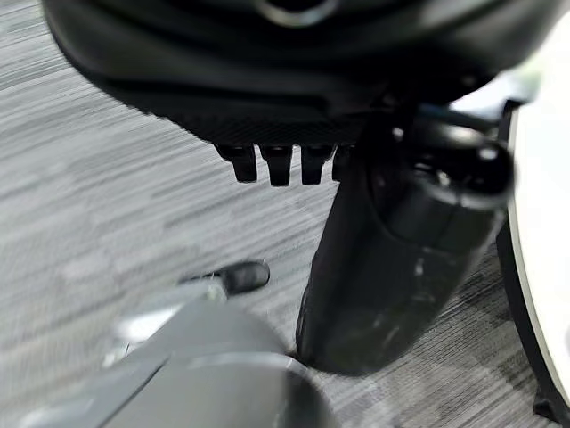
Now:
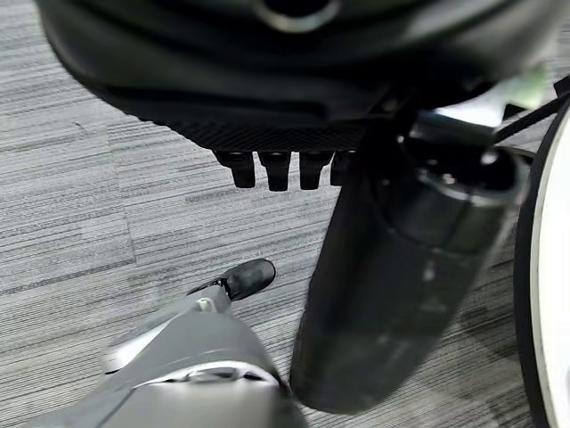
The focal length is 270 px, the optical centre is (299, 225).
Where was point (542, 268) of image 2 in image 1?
[524, 241]
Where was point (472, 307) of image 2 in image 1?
[468, 277]
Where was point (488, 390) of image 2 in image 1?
[497, 354]
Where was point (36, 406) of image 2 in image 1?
out of view
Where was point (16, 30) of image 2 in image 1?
out of view
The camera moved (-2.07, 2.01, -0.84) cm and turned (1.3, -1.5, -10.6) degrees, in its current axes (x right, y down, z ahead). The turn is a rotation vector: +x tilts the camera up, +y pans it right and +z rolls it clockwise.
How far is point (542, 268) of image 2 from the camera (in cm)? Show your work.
In image 1: (524, 241)
Lens distortion: small
Without the rotation = (524, 241) rotated by (-1.3, 1.5, 10.6) degrees = (529, 290)
Parallax in y = 290 - 268 = 22 px
Pixels from centre = 290 - 225 = 65 px
Depth = (focal length * move down - pixels from centre * move ahead) / parallax = (270 * 2.01 - 65 * (-0.84)) / 22 = (542.7 - (-54.6)) / 22 = 597.3 / 22 = 27.1 cm
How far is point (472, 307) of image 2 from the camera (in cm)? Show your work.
In image 1: (468, 277)
Lens distortion: small
Without the rotation = (468, 277) rotated by (-1.3, 1.5, 10.6) degrees = (466, 316)
Parallax in y = 316 - 307 = 9 px, too small to triangulate
Estimated depth ≈ 68.8 cm
